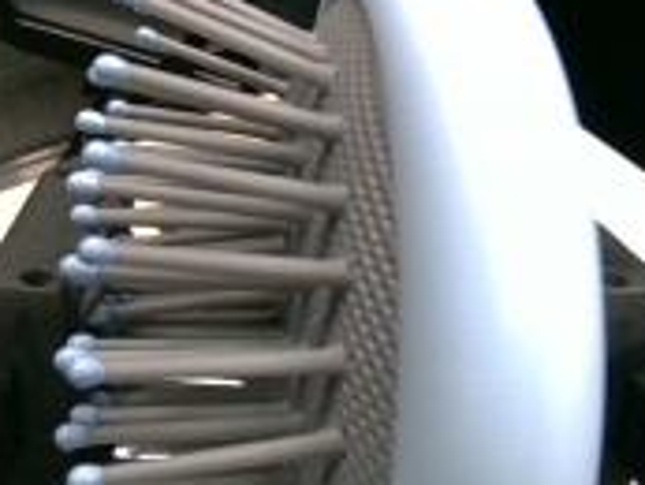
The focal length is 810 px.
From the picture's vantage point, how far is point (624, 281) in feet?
0.29

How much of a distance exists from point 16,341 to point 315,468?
0.03 meters

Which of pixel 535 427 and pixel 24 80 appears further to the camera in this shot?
pixel 24 80

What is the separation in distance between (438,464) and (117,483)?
32 millimetres

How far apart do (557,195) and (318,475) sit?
0.113 feet

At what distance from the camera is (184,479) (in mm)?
79

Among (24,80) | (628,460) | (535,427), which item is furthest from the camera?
(24,80)

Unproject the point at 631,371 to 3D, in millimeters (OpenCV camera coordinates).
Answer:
(32, 13, 89)

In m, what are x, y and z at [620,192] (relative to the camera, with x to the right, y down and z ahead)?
(0.173, -0.030, 0.493)

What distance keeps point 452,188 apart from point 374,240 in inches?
0.45

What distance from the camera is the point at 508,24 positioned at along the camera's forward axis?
0.242 feet

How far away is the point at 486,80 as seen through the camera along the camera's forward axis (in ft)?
0.23

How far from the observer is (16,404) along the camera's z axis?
0.08 m

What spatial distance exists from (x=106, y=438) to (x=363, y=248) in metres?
0.03

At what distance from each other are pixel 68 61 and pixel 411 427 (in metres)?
0.91

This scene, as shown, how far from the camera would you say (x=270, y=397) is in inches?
3.36

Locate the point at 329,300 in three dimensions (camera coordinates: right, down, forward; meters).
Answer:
(0.001, 0.006, 0.081)

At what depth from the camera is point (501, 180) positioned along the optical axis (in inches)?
2.59

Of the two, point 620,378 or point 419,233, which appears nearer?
point 419,233

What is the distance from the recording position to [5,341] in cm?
8.2

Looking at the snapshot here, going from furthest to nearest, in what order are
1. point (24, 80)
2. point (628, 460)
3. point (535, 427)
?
point (24, 80) → point (628, 460) → point (535, 427)

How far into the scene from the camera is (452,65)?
71mm
